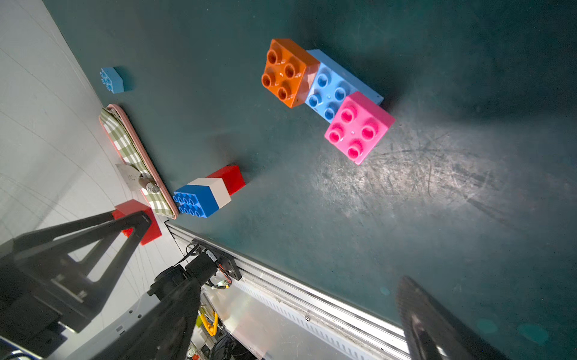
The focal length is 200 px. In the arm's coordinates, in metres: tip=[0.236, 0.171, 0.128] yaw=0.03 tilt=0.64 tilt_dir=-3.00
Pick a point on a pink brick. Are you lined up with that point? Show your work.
Pink brick: at (361, 123)
Going straight down, the gripper lands at: (374, 179)
Offset right in the picture: about -0.006 m
Offset up in the picture: about 0.055 m
Picture right, in the arm's axes = (cos(yaw), sin(yaw)) = (cos(0.03), sin(0.03)) = (1.000, 0.030)
Picture up, in the arm's axes = (-sin(yaw), cos(yaw)) = (-0.030, 1.000)
Move = offset right * picture right + offset up * picture up = -0.006 * (1.000, 0.030) + 0.055 * (-0.030, 1.000) = (-0.008, 0.055) m
Goal = tip + move = (0.236, 0.171) + (-0.008, 0.055) = (0.228, 0.226) m
Length of the move = sqrt((-0.008)^2 + 0.055^2) = 0.056 m
Lined up (within 0.02 m)? 0.056 >= 0.02, so no
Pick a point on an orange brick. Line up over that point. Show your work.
Orange brick: at (291, 68)
Going straight down, the gripper lands at: (374, 179)
Offset right in the picture: about -0.060 m
Offset up in the picture: about 0.082 m
Picture right, in the arm's axes = (cos(yaw), sin(yaw)) = (cos(0.03), sin(0.03)) = (1.000, 0.030)
Picture up, in the arm's axes = (-sin(yaw), cos(yaw)) = (-0.030, 1.000)
Move = offset right * picture right + offset up * picture up = -0.060 * (1.000, 0.030) + 0.082 * (-0.030, 1.000) = (-0.062, 0.080) m
Goal = tip + move = (0.236, 0.171) + (-0.062, 0.080) = (0.174, 0.251) m
Length of the move = sqrt((-0.062)^2 + 0.080^2) = 0.101 m
Lined up already (within 0.02 m)? 0.101 >= 0.02, so no
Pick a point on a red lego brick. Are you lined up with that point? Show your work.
Red lego brick: at (231, 175)
Going straight down, the gripper lands at: (374, 179)
Offset right in the picture: about -0.185 m
Offset up in the picture: about -0.051 m
Picture right, in the arm's axes = (cos(yaw), sin(yaw)) = (cos(0.03), sin(0.03)) = (1.000, 0.030)
Picture up, in the arm's axes = (-sin(yaw), cos(yaw)) = (-0.030, 1.000)
Move = offset right * picture right + offset up * picture up = -0.185 * (1.000, 0.030) + (-0.051) * (-0.030, 1.000) = (-0.183, -0.057) m
Goal = tip + move = (0.236, 0.171) + (-0.183, -0.057) = (0.053, 0.114) m
Length of the move = sqrt((-0.183)^2 + (-0.057)^2) = 0.192 m
Lined up (within 0.02 m)? 0.192 >= 0.02, so no
